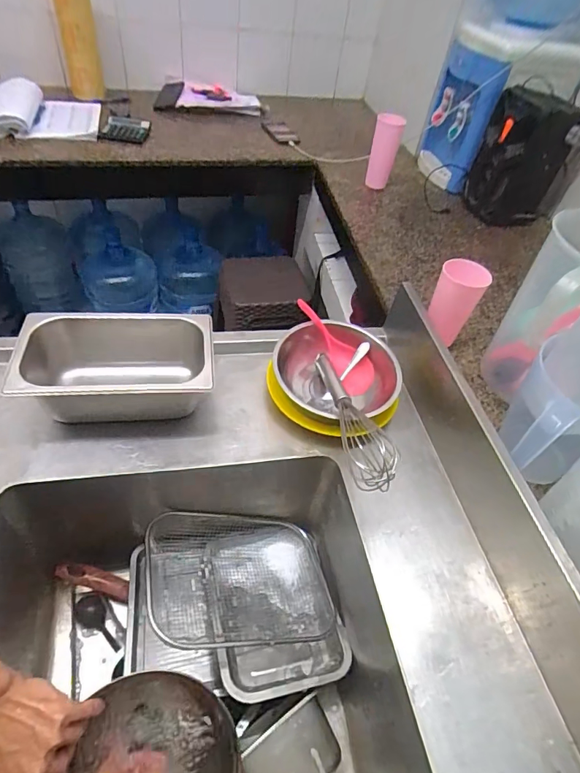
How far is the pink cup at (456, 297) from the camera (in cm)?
77.4
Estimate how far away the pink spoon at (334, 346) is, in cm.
75.0
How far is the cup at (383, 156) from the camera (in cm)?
123.4
